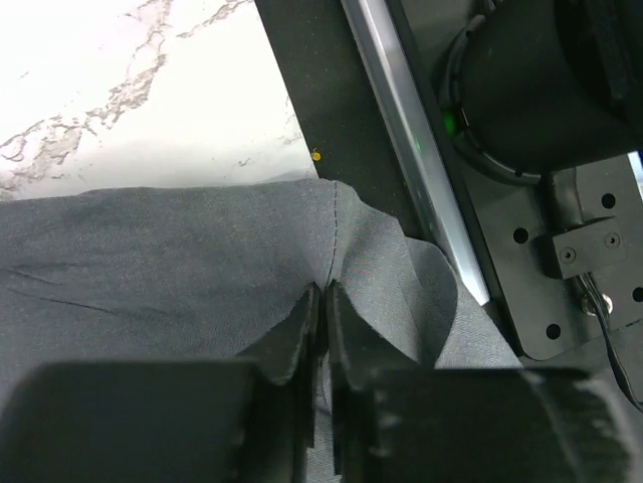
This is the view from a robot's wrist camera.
Question: Which is at less depth: the metal rail at [412, 151] or the surface at [622, 138]?
Answer: The surface at [622, 138].

Question: depth from camera for the surface at [271, 279]
No need to be exact.
Answer: 15 cm.

Question: When you look at this picture and think about how far things are from the camera, which would you say is nearer, the surface at [374, 45] or the surface at [491, 22]?
Answer: The surface at [491, 22].

Question: Camera-to-surface at [303, 284] range? No need to be exact.
Answer: 15 cm.

Question: From this vantage point, how far off is the surface at [15, 242]? No need to be exact.
Answer: 13 cm.

Question: Where along the depth axis is the surface at [373, 150], counting from the camera? No need to be exact.
Answer: 16 cm.

Question: How far would I have to move to get from the surface at [303, 284] to the surface at [15, 242] in a straight line? No need to be exact.
Answer: 10 cm.

